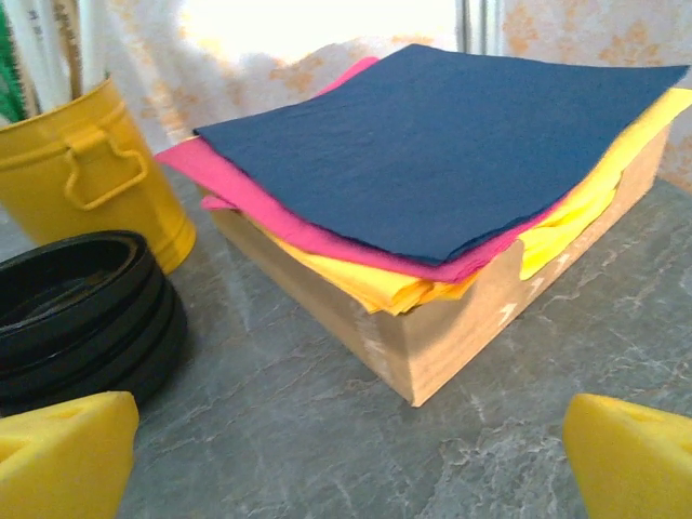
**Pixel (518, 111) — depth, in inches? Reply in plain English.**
Pixel (518, 111) has a depth from the camera of 8.6 in.

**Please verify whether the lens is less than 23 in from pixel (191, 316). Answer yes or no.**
yes

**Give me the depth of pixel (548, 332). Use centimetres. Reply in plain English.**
Pixel (548, 332) is at a depth of 19.1 cm.

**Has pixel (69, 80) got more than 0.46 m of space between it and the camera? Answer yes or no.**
no

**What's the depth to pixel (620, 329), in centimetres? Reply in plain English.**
The camera is separated from pixel (620, 329) by 18.5 cm.

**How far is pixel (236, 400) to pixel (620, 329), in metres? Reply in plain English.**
A straight line from pixel (236, 400) to pixel (620, 329) would be 0.176 m long.

